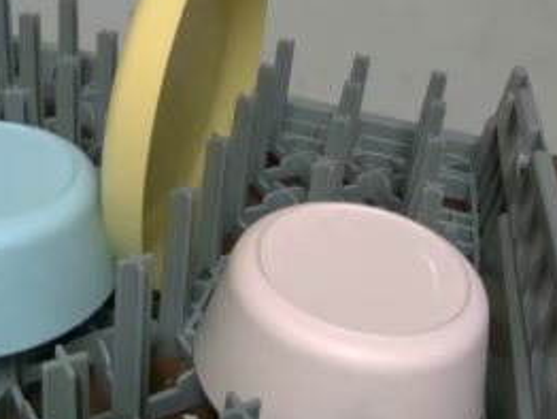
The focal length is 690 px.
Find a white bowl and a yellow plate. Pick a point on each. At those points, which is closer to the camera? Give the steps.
White bowl: at (343, 330), depth ≈ 22.9 cm
Yellow plate: at (149, 152), depth ≈ 26.2 cm
Depths: 22.9 < 26.2
Closer to the camera: white bowl
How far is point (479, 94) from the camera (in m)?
0.599
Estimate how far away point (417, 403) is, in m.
0.228
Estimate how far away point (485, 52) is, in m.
0.580
